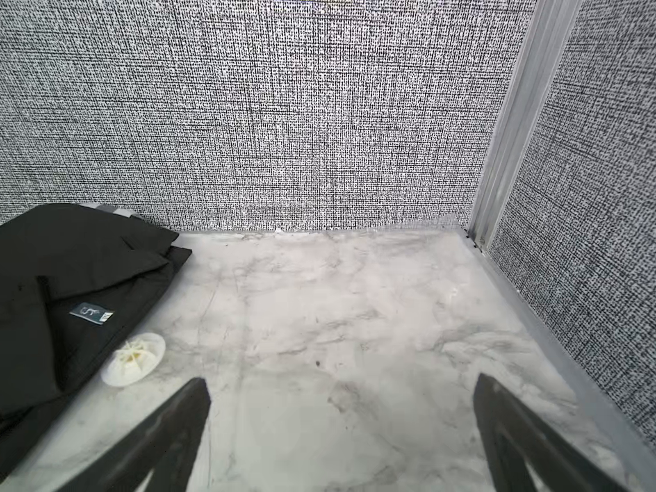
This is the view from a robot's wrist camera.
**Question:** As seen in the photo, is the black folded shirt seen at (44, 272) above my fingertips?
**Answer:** Yes.

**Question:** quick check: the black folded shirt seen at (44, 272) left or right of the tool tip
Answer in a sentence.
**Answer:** With respect to the fingers, the black folded shirt seen at (44, 272) is located on the left.

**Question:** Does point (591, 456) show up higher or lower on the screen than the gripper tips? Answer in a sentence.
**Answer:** In the image, point (591, 456) appears lower than the gripper tips.

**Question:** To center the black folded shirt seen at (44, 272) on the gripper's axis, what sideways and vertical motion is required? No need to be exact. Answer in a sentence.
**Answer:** To center the black folded shirt seen at (44, 272) on the tool axis, the gripper moves 0.33 m left and 0.08 m down.

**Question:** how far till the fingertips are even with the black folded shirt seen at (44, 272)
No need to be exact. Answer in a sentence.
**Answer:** The approach depth from the fingertips to the black folded shirt seen at (44, 272) is about 0.19 m.

